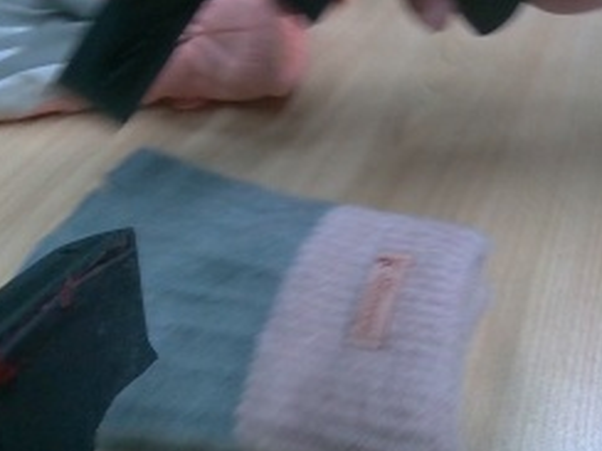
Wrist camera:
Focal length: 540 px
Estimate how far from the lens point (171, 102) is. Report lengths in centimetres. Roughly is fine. about 28cm
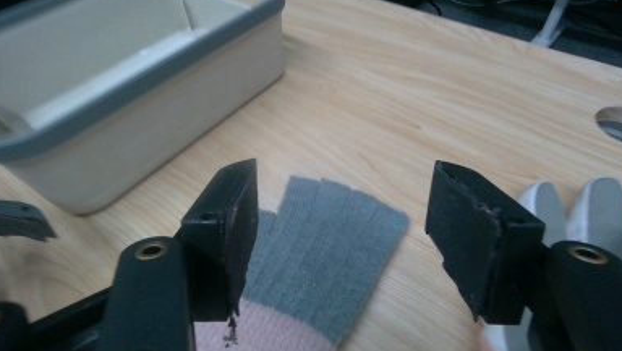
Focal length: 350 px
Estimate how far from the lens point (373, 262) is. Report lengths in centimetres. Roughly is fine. about 23cm
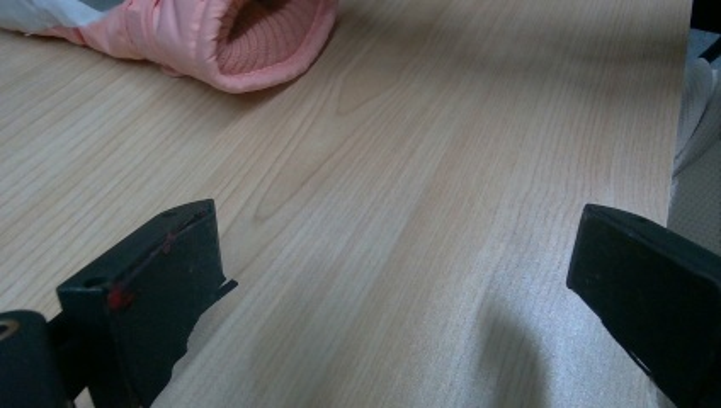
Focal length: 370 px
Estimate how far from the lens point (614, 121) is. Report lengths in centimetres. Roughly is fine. about 15cm
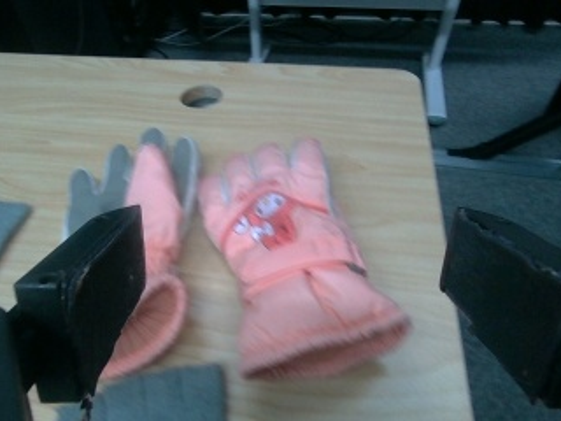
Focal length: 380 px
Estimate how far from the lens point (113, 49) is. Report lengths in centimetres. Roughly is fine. about 157cm
